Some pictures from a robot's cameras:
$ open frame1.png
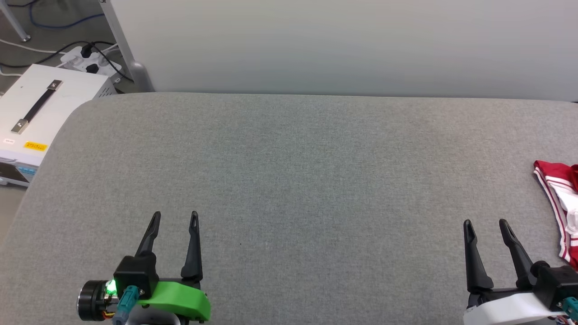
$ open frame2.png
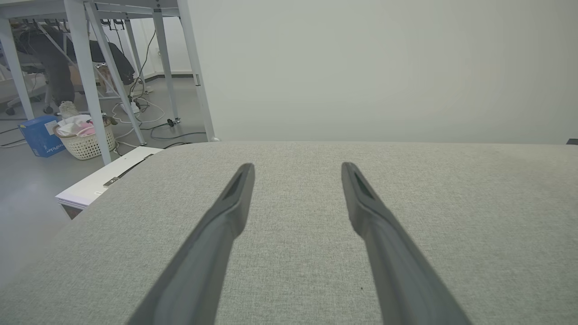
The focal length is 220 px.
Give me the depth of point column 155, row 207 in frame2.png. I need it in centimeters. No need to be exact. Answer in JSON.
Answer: {"estimate_cm": 31}
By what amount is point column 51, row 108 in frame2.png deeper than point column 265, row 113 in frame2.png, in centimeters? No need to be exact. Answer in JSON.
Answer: {"estimate_cm": 112}
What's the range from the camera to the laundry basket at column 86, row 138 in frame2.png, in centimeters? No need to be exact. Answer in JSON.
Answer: {"estimate_cm": 111}
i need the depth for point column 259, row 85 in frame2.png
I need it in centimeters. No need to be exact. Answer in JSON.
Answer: {"estimate_cm": 66}
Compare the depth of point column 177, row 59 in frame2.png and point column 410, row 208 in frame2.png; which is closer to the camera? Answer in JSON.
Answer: {"estimate": "point column 410, row 208 in frame2.png"}
